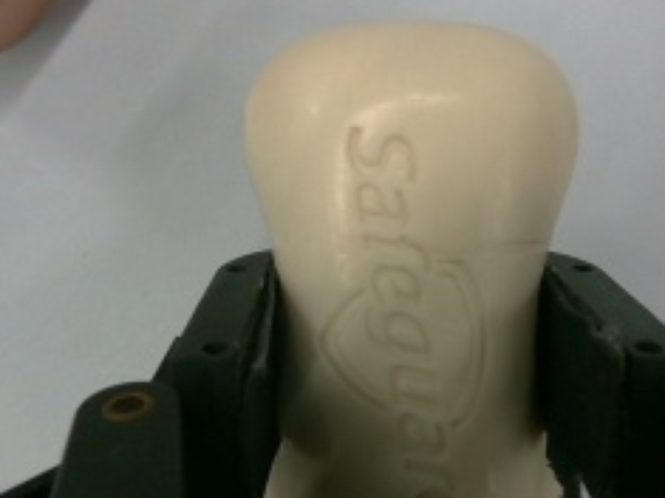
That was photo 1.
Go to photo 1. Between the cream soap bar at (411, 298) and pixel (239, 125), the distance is 8 centimeters.
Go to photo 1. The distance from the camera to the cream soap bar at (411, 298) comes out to 8 centimeters.
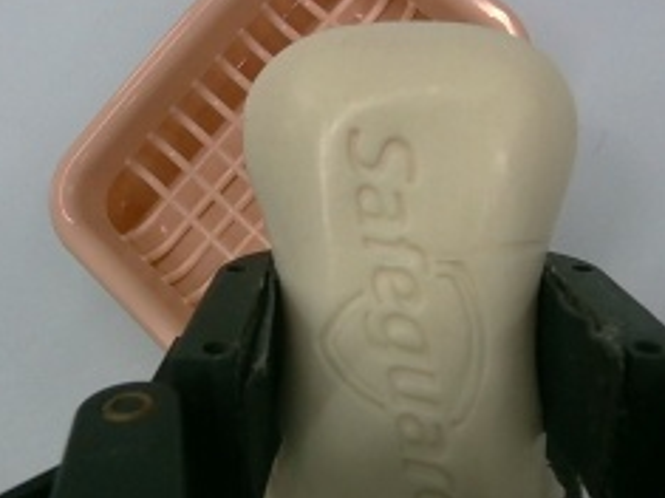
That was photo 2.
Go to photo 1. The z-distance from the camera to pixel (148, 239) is 15 centimeters.
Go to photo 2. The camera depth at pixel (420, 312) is 8 centimeters.
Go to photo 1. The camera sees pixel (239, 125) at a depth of 14 centimeters.
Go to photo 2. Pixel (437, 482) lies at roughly 8 centimeters from the camera.
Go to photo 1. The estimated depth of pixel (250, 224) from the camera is 15 centimeters.
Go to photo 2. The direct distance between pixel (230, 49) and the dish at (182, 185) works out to 4 centimeters.
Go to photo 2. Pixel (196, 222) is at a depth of 18 centimeters.
